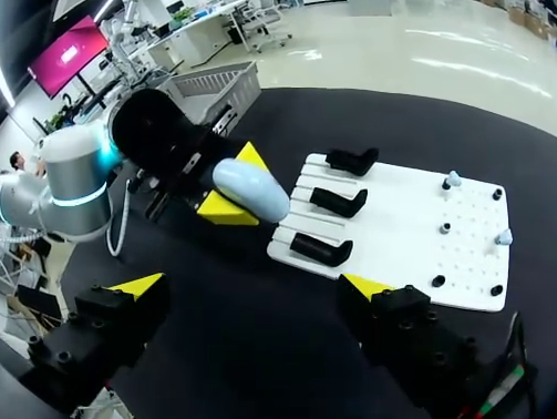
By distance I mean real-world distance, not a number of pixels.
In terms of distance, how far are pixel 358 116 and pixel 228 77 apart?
1.103 feet

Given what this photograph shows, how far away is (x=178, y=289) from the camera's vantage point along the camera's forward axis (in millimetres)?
285

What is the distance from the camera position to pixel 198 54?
3.022 m

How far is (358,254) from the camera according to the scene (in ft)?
0.782

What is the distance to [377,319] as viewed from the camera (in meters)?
0.072

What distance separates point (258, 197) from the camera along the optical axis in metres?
0.138

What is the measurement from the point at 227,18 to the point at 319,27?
5.643 feet

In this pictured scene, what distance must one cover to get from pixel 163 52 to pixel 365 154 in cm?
460.8

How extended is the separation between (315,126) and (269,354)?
33.4cm

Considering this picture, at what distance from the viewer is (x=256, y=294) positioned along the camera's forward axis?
254 millimetres

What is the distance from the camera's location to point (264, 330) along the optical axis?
22.9cm

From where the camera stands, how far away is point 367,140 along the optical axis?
0.319 m

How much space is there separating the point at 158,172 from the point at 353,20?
3.840m

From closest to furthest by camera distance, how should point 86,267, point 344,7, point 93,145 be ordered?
1. point 93,145
2. point 86,267
3. point 344,7

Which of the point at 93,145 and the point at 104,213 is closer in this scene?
the point at 93,145

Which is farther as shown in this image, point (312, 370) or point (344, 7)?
point (344, 7)

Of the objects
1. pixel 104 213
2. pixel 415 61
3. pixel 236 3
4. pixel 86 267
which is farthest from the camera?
pixel 236 3

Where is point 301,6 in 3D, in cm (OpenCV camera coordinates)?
(61.6, -435.4, 362.7)

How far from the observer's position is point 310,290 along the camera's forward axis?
23.9 cm

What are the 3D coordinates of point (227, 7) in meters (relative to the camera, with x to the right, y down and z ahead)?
(-0.707, -3.066, 2.510)

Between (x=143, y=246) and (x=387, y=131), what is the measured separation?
1.426ft

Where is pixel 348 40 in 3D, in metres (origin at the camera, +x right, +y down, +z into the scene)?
(0.876, -1.971, 2.158)

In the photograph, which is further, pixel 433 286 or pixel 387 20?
pixel 387 20
